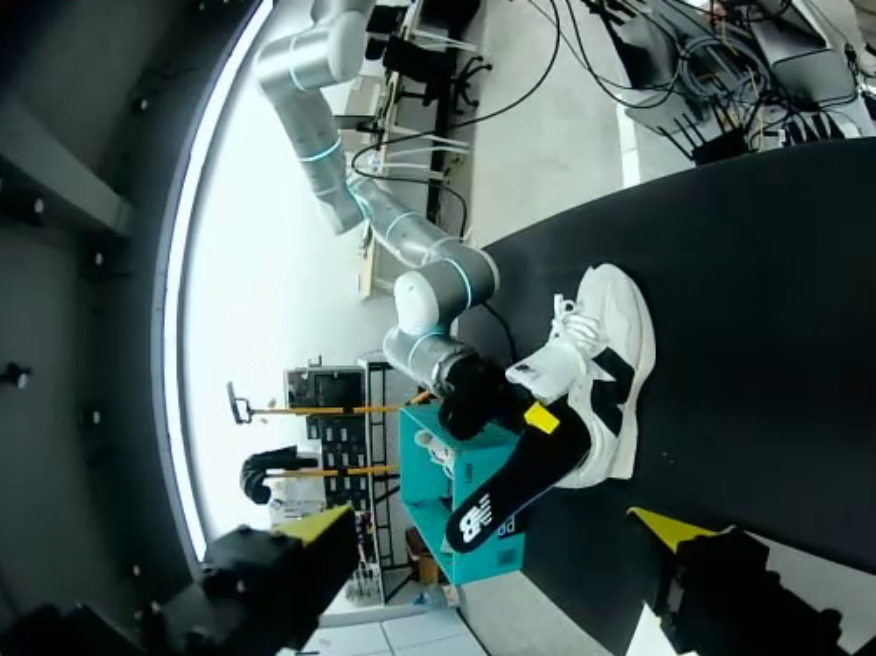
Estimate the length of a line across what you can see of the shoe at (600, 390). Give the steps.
Actual size ≈ 23.5 cm
Edges: (556, 298), (634, 461)
Size in pixels = √((634 − 556)² + (461 − 298)²) = 181 px
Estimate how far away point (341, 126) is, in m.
2.529
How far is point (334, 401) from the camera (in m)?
2.806
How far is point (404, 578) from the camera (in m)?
3.515
